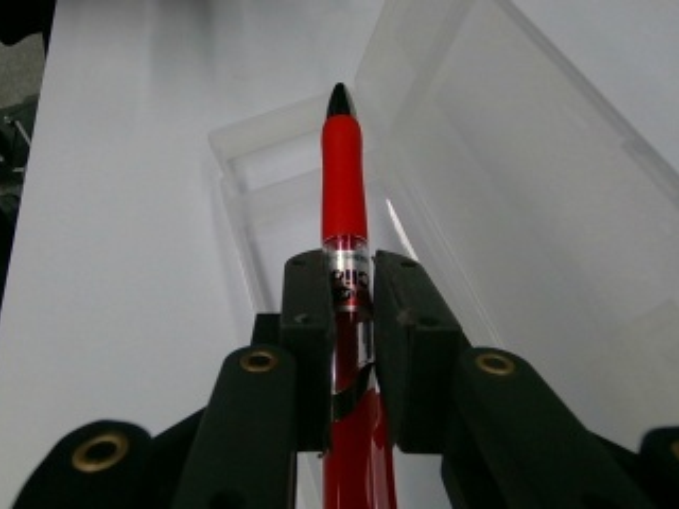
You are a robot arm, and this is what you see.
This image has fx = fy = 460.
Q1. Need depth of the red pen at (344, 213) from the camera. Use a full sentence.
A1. Looking through the camera, the red pen at (344, 213) is about 0.098 m away.

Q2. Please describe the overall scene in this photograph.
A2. A black gripper holds a red pen with a dark tip between its two jaws. Beyond it, a clear plastic container rests on a white surface. Some dark items are partly visible at the left edge of the image.

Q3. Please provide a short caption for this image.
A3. Robotic gripper holding a red pen

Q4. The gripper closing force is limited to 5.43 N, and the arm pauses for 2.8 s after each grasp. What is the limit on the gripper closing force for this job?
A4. 5.43 N

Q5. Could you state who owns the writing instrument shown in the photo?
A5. The photo cannot show its owner.

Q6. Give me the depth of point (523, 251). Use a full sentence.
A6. The range from the camera to point (523, 251) is 0.181 m.

